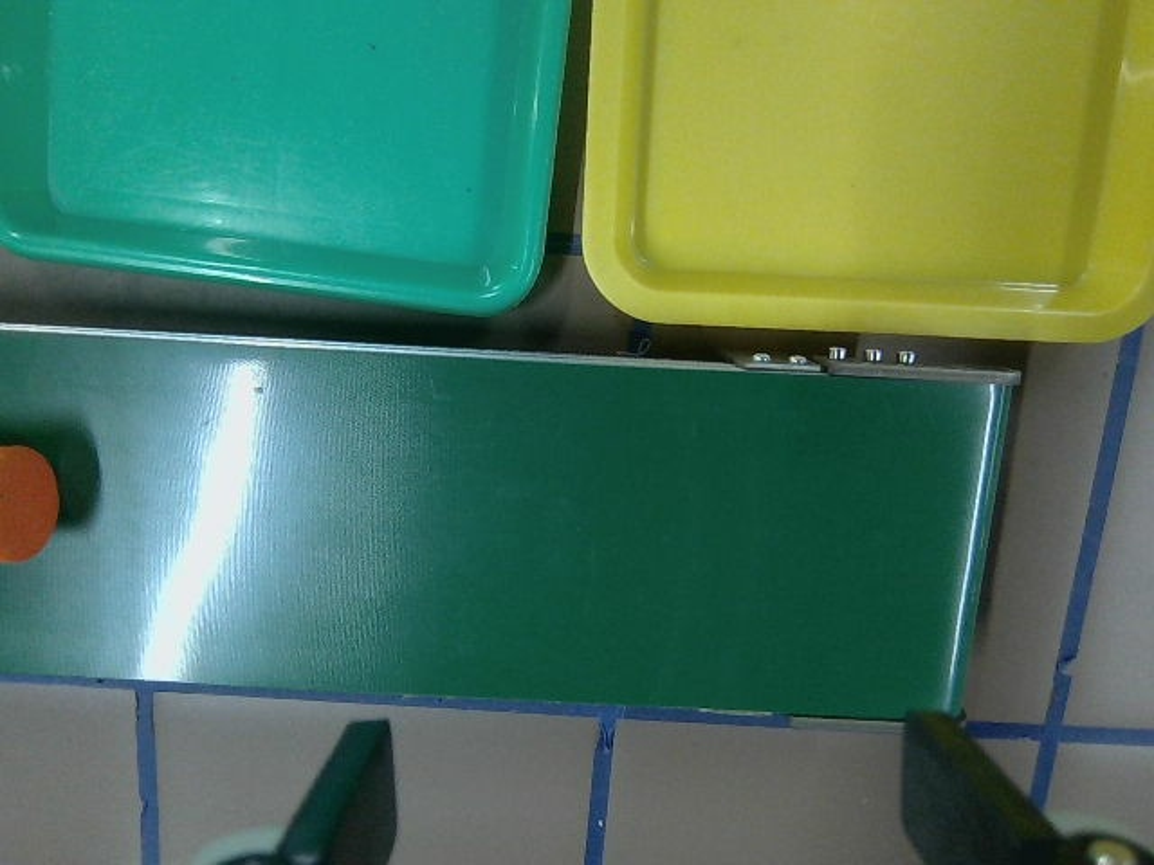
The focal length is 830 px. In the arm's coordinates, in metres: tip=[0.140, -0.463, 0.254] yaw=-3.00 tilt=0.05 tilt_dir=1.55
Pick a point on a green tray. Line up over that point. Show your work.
Green tray: at (343, 148)
Going straight down, the gripper lands at: (615, 506)
Offset right in the image ≈ -0.121 m
Offset up in the image ≈ 0.157 m
Image right, in the arm's axes = (cos(yaw), sin(yaw)) = (cos(-3.00), sin(-3.00)) = (-0.990, -0.141)
Image up, in the arm's axes = (-sin(yaw), cos(yaw)) = (0.141, -0.990)
Move = offset right × image right + offset up × image up = -0.121 × (-0.990, -0.141) + 0.157 × (0.141, -0.990) = (0.142, -0.138) m
New position = tip + move = (0.140, -0.463) + (0.142, -0.138) = (0.282, -0.601) m
Distance to move = √(0.142² + (-0.138)²) = 0.198 m
Lined up already (within 0.02 m)? 0.198 ≥ 0.02, so no
